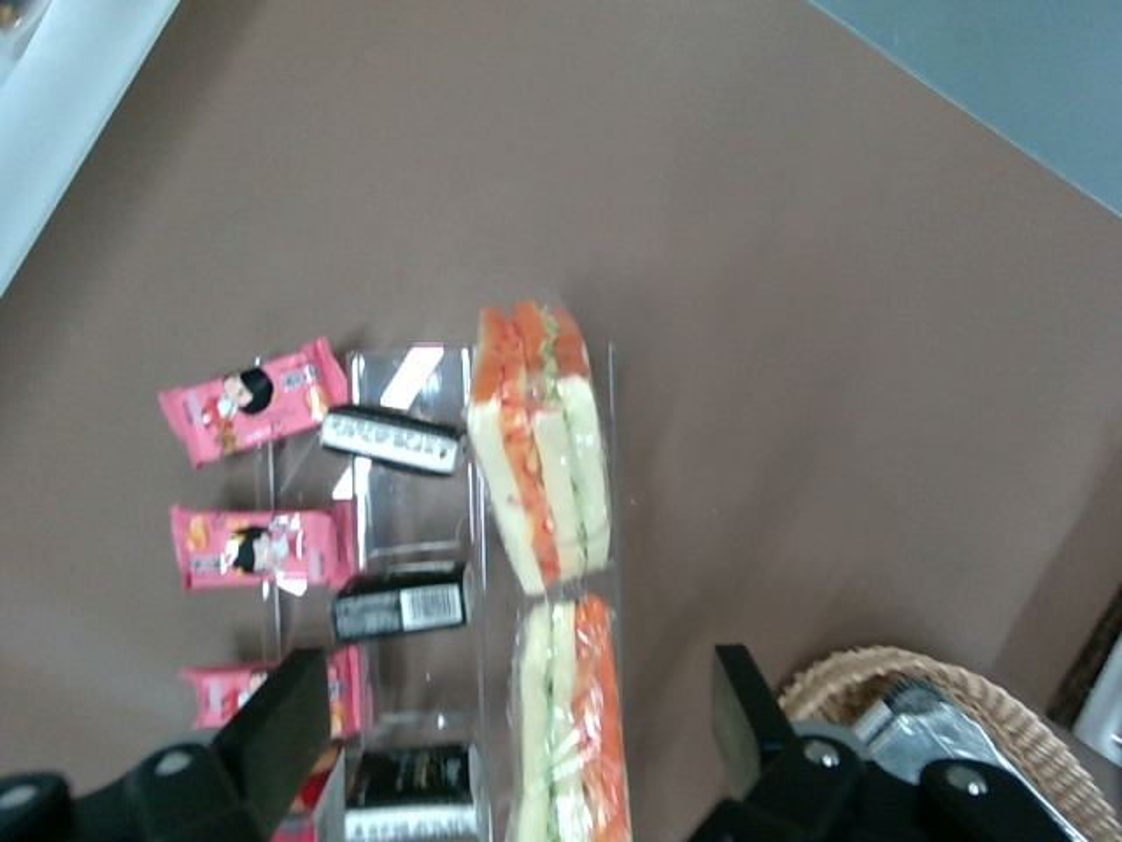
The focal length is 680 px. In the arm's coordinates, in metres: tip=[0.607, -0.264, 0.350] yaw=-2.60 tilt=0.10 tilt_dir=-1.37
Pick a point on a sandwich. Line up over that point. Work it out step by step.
Sandwich: at (535, 434)
Spot straight below the gripper: (538, 525)
Offset right in the picture: about 0.000 m
Offset up in the picture: about 0.045 m
Picture right, in the arm's axes = (cos(yaw), sin(yaw)) = (cos(-2.60), sin(-2.60)) = (-0.857, -0.516)
Picture up, in the arm's axes = (-sin(yaw), cos(yaw)) = (0.516, -0.857)
Move = offset right * picture right + offset up * picture up = 0.000 * (-0.857, -0.516) + 0.045 * (0.516, -0.857) = (0.023, -0.039) m
Target = tip + move = (0.607, -0.264) + (0.023, -0.039) = (0.630, -0.303) m
Distance to move = sqrt(0.023^2 + (-0.039)^2) = 0.045 m
Lined up before moving (within 0.02 m)? 0.045 >= 0.02, so no
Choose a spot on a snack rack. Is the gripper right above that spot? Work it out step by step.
Snack rack: at (439, 685)
Spot straight below the gripper: (538, 525)
Offset right in the picture: about -0.084 m
Offset up in the picture: about -0.156 m
Picture right, in the arm's axes = (cos(yaw), sin(yaw)) = (cos(-2.60), sin(-2.60)) = (-0.857, -0.516)
Picture up, in the arm's axes = (-sin(yaw), cos(yaw)) = (0.516, -0.857)
Move = offset right * picture right + offset up * picture up = -0.084 * (-0.857, -0.516) + (-0.156) * (0.516, -0.857) = (-0.009, 0.177) m
Target = tip + move = (0.607, -0.264) + (-0.009, 0.177) = (0.598, -0.087) m
Distance to move = sqrt((-0.009)^2 + 0.177^2) = 0.177 m
Lined up (within 0.02 m)? 0.177 >= 0.02, so no
